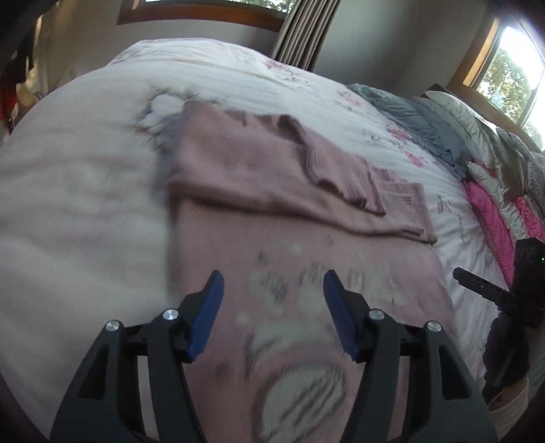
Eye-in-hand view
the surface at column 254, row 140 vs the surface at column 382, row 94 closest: surface at column 254, row 140
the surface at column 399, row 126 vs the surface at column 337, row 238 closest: surface at column 337, row 238
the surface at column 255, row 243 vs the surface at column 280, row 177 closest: surface at column 255, row 243
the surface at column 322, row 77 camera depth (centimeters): 89
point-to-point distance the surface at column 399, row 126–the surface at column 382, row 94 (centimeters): 24
